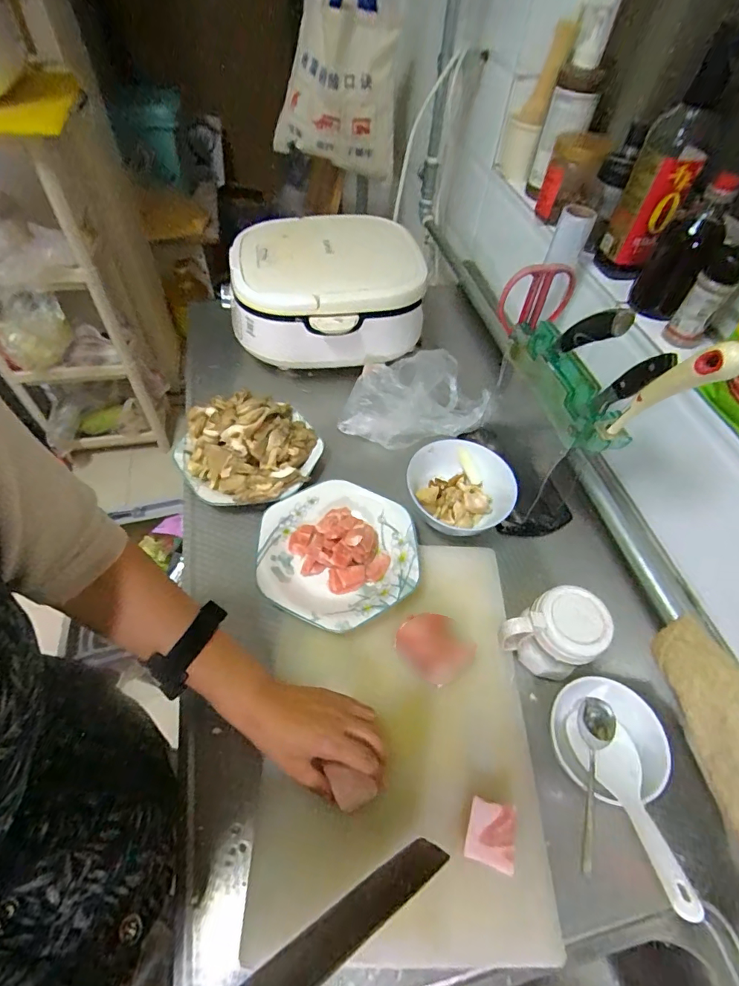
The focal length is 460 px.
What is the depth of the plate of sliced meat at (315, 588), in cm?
58.1
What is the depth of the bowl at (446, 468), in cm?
63.4
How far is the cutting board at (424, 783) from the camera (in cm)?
49.3
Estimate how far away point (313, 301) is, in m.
0.718
